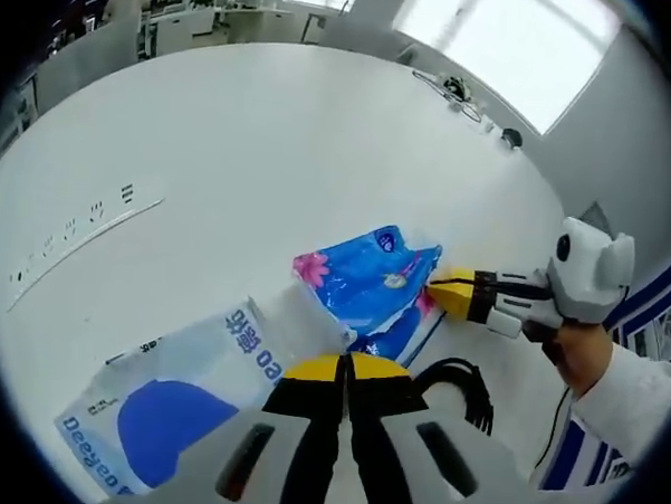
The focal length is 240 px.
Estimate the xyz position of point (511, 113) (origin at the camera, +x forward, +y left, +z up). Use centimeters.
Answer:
(118.6, -134.2, 106.8)

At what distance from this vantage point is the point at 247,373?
0.415 ft

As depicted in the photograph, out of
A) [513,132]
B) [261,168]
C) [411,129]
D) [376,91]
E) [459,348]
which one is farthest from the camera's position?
[513,132]

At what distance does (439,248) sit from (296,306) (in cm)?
13.1

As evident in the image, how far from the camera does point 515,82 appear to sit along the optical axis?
1.040 metres

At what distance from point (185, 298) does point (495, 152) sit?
891 millimetres

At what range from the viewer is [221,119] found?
253 millimetres

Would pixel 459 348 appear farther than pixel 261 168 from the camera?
No

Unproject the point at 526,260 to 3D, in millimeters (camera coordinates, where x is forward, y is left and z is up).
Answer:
(332, -354, -18)

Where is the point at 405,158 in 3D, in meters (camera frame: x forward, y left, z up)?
(0.337, -0.109, 0.147)

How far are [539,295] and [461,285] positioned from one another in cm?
8.2

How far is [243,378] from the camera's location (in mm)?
124

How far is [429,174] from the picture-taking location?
336 millimetres

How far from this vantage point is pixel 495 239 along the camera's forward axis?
0.318 m

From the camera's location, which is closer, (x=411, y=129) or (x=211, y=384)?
(x=211, y=384)

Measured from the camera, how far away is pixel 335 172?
26.3 cm

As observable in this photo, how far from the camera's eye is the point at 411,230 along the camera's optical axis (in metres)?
0.256

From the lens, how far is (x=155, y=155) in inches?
7.61

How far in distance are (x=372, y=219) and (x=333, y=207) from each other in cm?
4.3

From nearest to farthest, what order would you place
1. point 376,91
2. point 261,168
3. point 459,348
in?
point 459,348
point 261,168
point 376,91

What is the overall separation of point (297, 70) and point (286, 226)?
17.31 inches

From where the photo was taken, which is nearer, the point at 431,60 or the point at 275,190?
the point at 275,190

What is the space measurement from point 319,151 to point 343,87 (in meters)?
0.277
